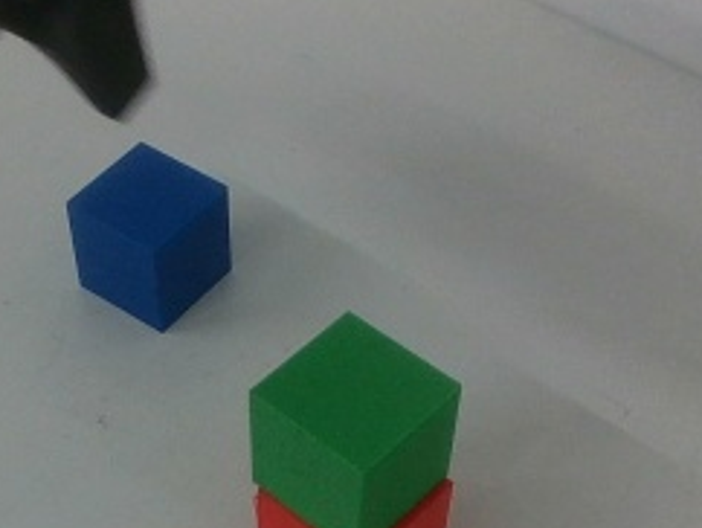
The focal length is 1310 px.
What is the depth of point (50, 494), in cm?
52.8
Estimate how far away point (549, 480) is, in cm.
53.0
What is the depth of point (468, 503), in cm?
52.3
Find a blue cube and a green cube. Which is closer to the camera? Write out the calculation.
Blue cube: at (149, 216), depth ≈ 55.4 cm
Green cube: at (358, 404), depth ≈ 42.0 cm
Comparison: 42.0 < 55.4
Closer: green cube
